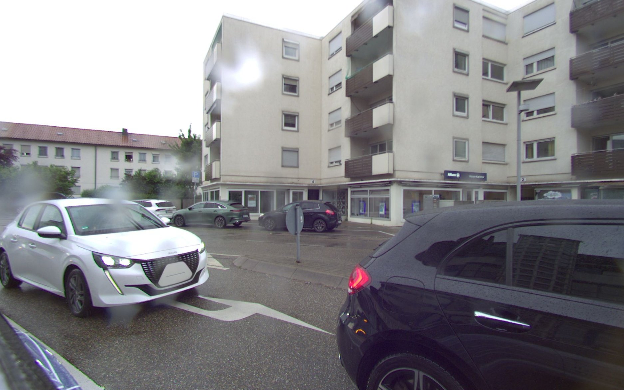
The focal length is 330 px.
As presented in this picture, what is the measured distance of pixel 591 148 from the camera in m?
20.2

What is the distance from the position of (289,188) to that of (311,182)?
2045mm

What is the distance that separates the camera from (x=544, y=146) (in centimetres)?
2516

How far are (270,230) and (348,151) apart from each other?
9.58 metres

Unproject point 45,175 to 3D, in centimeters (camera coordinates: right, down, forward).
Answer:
(-2535, -182, 3144)

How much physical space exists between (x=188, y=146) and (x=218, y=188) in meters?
16.3

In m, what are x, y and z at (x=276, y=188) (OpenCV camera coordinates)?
(-2.67, -0.49, 25.28)

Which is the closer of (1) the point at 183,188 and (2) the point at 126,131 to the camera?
(1) the point at 183,188

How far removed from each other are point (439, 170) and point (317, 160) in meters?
9.92

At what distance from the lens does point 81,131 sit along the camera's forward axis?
52256mm

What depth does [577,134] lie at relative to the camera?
19.6 m

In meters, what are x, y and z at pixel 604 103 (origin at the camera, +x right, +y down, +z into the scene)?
(15.86, -4.80, 18.11)

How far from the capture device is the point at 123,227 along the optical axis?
473 cm

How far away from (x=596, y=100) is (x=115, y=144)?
56.6 m

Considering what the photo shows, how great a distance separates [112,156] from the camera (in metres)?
50.7

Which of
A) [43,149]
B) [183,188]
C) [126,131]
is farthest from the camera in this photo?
[126,131]

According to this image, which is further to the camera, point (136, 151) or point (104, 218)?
point (136, 151)

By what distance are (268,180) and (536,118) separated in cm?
1850

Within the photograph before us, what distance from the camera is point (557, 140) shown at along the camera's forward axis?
20472mm

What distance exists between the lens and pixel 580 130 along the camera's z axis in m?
19.7

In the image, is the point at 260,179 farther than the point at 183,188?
No

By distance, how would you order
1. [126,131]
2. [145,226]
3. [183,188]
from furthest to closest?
[126,131]
[183,188]
[145,226]

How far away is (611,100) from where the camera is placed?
58.5 ft
